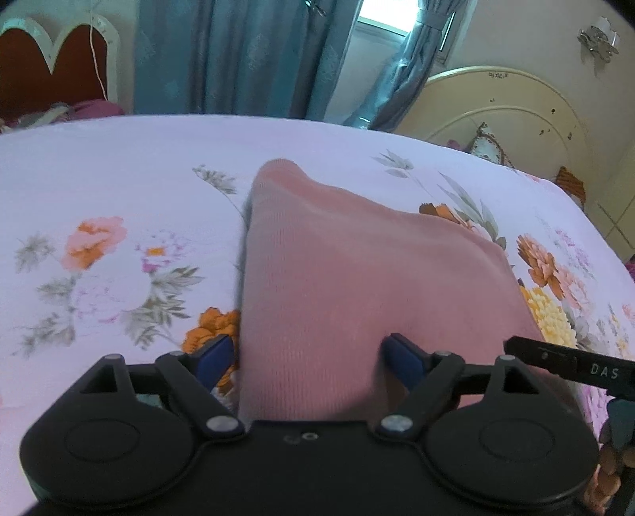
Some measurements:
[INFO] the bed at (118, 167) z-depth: 25 centimeters
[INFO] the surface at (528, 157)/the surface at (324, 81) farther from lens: the surface at (528, 157)
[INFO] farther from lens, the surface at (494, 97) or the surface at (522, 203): the surface at (494, 97)
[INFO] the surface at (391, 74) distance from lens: 100 centimeters
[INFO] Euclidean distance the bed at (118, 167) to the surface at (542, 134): 189 centimeters
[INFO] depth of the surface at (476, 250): 24 centimeters
